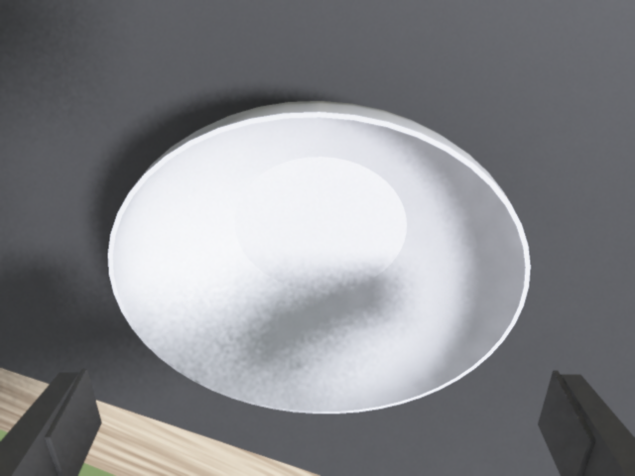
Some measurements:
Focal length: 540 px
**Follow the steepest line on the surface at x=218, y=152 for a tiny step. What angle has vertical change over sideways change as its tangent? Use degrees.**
38 degrees

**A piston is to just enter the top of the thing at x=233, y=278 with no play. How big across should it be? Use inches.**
4.5 inches

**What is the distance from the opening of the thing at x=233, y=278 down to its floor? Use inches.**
1.2 inches

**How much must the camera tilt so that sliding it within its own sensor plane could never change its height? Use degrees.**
40 degrees

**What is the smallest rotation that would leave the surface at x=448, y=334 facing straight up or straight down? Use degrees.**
55 degrees

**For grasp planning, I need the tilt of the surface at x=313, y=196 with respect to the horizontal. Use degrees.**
0 degrees

